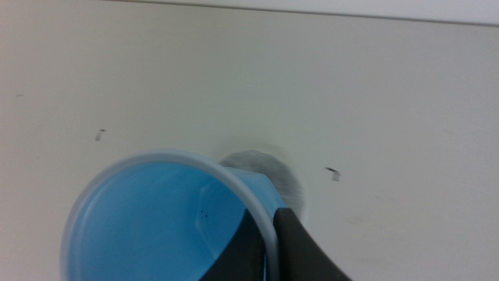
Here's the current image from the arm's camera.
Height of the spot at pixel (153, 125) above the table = 3.3 cm.
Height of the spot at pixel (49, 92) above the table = 3.1 cm.
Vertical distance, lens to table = 29.6 cm.
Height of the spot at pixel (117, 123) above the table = 3.2 cm.
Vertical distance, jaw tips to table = 17.6 cm.
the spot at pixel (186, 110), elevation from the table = 3.2 cm.
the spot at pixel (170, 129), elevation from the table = 3.2 cm.
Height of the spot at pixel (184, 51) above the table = 3.5 cm.
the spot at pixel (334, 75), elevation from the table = 0.0 cm.
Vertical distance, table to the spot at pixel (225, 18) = 3.0 cm.
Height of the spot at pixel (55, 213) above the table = 2.8 cm.
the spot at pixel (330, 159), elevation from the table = 0.0 cm.
